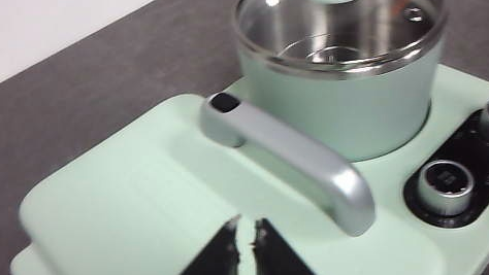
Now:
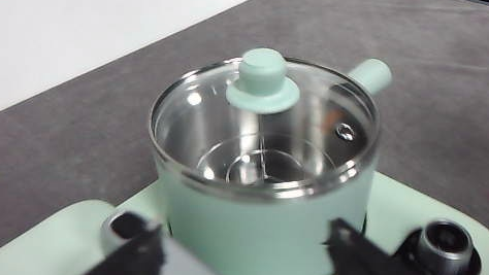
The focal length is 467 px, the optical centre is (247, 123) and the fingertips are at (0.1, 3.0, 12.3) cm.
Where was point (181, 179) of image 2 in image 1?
[266, 64]
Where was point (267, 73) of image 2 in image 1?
out of view
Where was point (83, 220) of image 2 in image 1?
[181, 108]
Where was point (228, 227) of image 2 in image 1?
[311, 103]
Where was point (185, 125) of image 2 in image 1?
[265, 22]
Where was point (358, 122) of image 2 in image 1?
[425, 10]
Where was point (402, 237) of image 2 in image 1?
[465, 117]
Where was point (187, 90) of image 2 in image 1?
out of view
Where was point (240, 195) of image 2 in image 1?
[319, 72]
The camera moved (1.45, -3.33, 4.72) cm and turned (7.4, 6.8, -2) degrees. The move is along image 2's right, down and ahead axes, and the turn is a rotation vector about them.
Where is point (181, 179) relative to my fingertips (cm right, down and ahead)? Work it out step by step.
In image 1: (266, 64)
Lens distortion: small
With the camera's turn undone = (266, 64) rotated by (-7.4, -6.8, 2) degrees = (211, 124)
Shift in y = 124 − 179 = -55 px
Pixels from centre = 124 − 123 = 1 px
Depth = (focal length × move down − pixels from centre × move ahead) ÷ shift = (467 × (-3.33) − 1 × 4.72) ÷ (-55) = (-1555.11 − 4.72) ÷ (-55) = -1559.83 ÷ (-55) = 28.4 cm
Right of the camera = (x − centre x) × depth ÷ focal length = (181 − 247) × 28.4 ÷ 467 = -4.0 cm
Down from the camera = (y − centre y) × depth ÷ focal length = (179 − 123) × 28.4 ÷ 467 = 3.4 cm
From the fingertips = (right, down, depth) − fingertips = (-4.0, 3.4, 28.4) − (0.1, 3.0, 12.3) = (-4.1, 0.4, 16.1) cm
Is that point where the fingertips would close? no
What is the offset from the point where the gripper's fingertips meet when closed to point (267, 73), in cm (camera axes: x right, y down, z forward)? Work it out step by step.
In image 1: out of view, so can't triangulate
Estimated depth ≈ 29.2 cm
Right of the camera = (x − centre x) × depth ÷ focal length = (267 − 247) × 29.2 ÷ 467 = 1.3 cm
Down from the camera = (y − centre y) × depth ÷ focal length = (73 − 123) × 29.2 ÷ 467 = -3.1 cm
From the fingertips = (right, down, depth) − fingertips = (1.3, -3.1, 29.2) − (0.1, 3.0, 12.3) = (1.2, -6.1, 16.9) cm
Is that point where the fingertips would close? no
